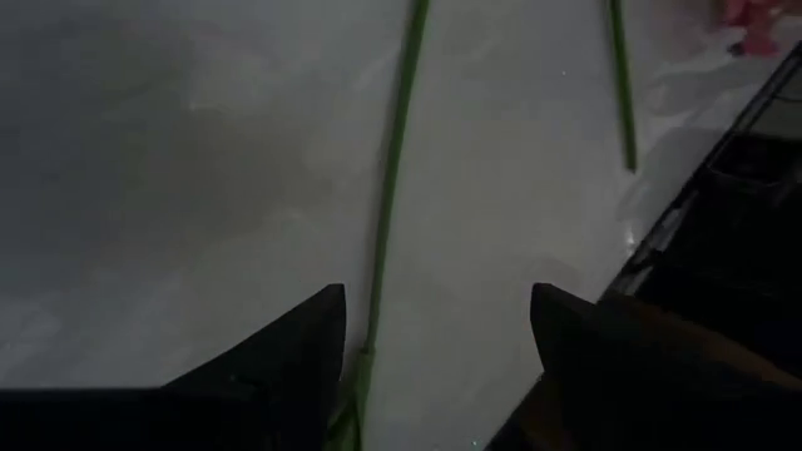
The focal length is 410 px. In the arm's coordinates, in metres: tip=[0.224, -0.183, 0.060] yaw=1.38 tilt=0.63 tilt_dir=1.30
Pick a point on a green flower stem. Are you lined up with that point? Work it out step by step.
Green flower stem: pixel (391, 188)
Going straight down, the gripper lands at: (332, 226)
Error right in the picture ≈ 0.026 m
Error up in the picture ≈ 0.011 m
Picture right, in the arm's axes = (cos(yaw), sin(yaw)) = (cos(1.38), sin(1.38)) = (0.190, 0.982)
Picture up, in the arm's axes = (-sin(yaw), cos(yaw)) = (-0.982, 0.190)
Move = error right · picture right + error up · picture up = 0.026 · (0.190, 0.982) + 0.011 · (-0.982, 0.190) = (-0.006, 0.028) m
Target = tip + move = (0.224, -0.183) + (-0.006, 0.028) = (0.218, -0.155) m
Length of the move = √((-0.006)² + 0.028²) = 0.029 m
Lined up (within 0.02 m)? 0.029 ≥ 0.02, so no
